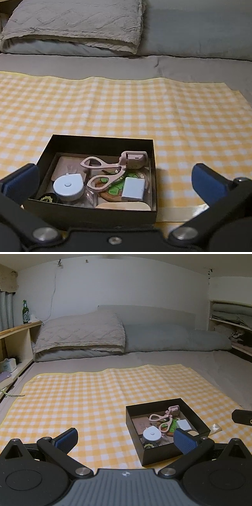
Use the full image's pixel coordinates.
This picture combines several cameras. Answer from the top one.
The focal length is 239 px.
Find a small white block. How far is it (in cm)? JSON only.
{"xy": [133, 188], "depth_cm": 38.0}
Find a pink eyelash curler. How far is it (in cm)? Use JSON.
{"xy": [112, 164], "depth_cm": 43.8}
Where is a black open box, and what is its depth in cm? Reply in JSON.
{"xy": [146, 150], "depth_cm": 45.3}
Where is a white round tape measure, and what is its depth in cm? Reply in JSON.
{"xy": [68, 187], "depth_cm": 37.9}
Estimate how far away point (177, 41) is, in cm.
113.7
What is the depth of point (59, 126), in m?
0.62
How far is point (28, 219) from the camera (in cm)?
6.0
